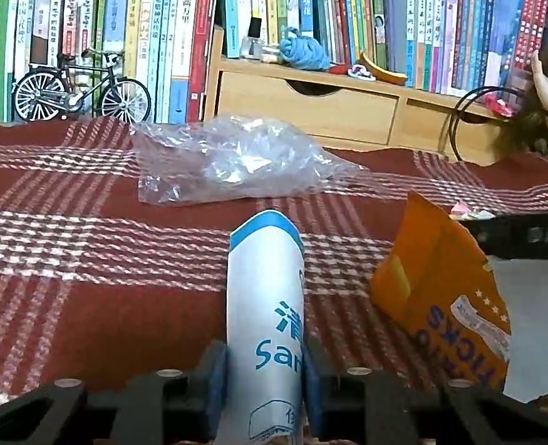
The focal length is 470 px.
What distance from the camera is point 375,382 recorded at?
9.3 cm

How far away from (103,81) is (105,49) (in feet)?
0.14

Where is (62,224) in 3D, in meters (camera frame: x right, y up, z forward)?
(-0.145, 0.000, 0.300)

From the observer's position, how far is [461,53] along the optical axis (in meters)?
0.61

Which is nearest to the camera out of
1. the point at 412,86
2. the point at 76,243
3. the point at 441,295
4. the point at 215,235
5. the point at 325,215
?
the point at 441,295

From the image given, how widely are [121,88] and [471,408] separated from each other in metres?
0.56

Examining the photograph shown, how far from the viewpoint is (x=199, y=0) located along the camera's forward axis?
0.52m

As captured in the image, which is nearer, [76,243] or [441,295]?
[441,295]

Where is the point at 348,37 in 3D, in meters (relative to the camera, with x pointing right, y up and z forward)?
(0.105, 0.260, 0.615)

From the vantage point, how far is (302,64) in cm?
57.4

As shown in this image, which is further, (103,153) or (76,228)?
(103,153)

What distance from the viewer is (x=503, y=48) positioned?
2.037ft

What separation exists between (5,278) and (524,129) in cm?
64.4

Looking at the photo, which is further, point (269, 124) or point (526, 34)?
point (526, 34)

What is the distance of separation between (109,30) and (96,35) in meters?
0.02

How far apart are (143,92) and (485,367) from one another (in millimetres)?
500

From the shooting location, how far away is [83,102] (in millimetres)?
537

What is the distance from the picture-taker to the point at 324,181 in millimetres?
451

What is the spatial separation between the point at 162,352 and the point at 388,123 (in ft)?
1.60

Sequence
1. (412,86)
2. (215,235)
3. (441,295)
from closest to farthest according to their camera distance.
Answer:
(441,295)
(215,235)
(412,86)

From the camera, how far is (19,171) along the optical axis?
366 mm

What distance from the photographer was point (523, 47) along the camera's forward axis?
2.015ft

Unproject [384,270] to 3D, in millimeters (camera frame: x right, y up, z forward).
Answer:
(64, -27, 267)
